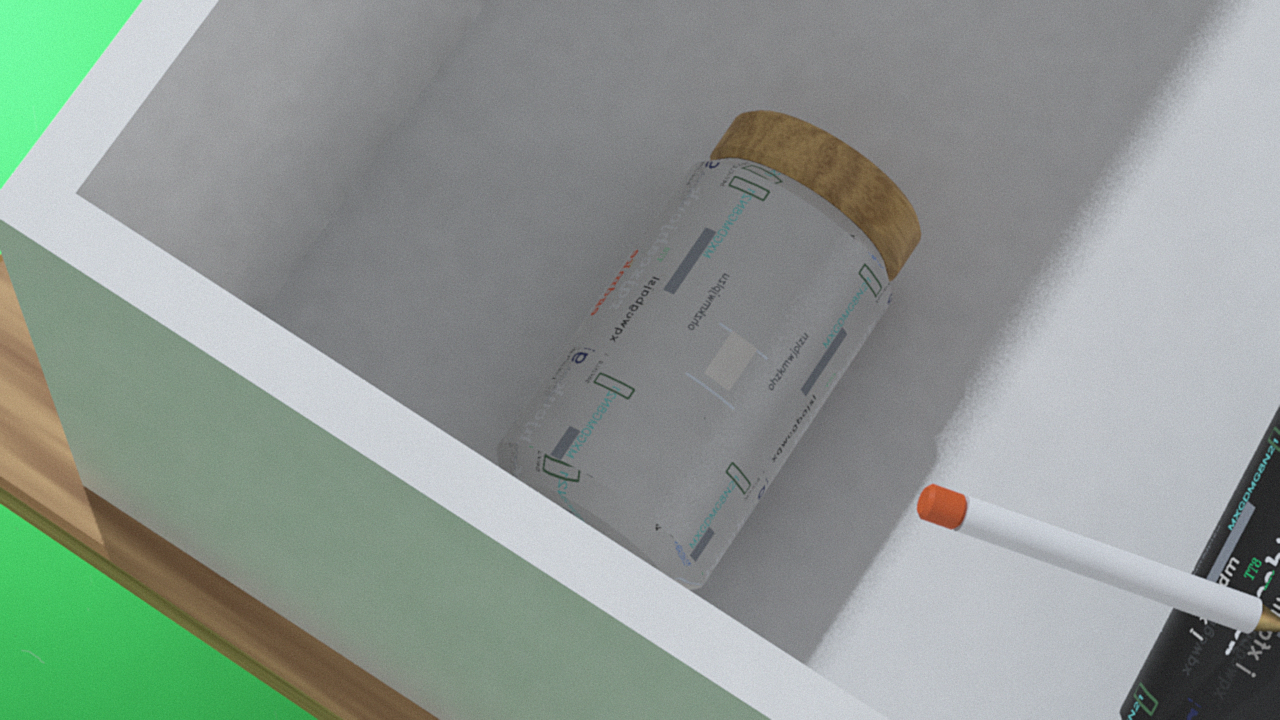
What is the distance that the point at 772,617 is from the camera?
951mm

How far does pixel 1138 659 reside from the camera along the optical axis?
953 mm

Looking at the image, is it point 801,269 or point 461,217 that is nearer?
point 801,269

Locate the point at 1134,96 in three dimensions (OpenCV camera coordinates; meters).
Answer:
(0.131, -0.070, 0.996)

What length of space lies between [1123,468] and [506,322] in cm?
16.4

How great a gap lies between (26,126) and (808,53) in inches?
30.93

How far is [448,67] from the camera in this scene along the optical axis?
98.8 cm

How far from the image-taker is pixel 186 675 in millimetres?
1643

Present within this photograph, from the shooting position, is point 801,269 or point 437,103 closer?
point 801,269

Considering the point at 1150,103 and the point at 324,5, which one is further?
the point at 1150,103

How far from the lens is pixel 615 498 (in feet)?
2.94

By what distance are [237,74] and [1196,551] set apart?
0.30 meters

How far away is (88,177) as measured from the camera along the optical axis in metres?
0.75

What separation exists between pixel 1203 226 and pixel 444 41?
0.673 ft

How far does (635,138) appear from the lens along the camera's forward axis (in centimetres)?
98.5

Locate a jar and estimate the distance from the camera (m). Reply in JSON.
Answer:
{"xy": [716, 343], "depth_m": 0.907}

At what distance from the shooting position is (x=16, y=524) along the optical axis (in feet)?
5.44

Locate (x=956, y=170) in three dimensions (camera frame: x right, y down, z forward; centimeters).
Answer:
(8.3, -5.0, 98.8)
